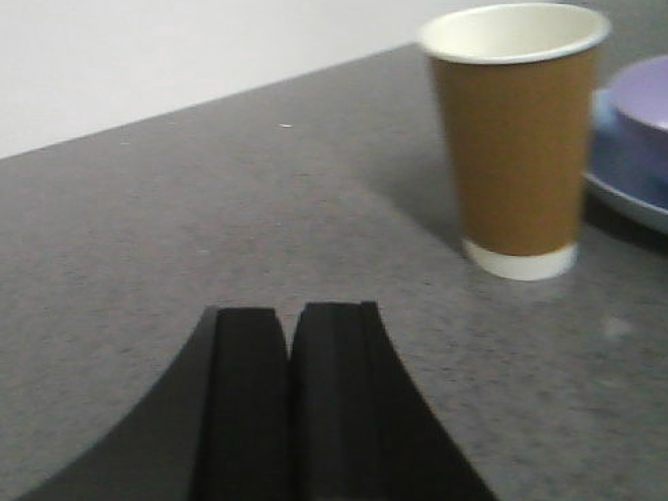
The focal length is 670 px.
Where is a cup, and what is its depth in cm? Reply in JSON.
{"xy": [514, 63], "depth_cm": 30.1}
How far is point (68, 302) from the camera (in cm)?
41.9
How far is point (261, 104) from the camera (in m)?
0.68
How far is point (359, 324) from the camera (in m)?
0.11
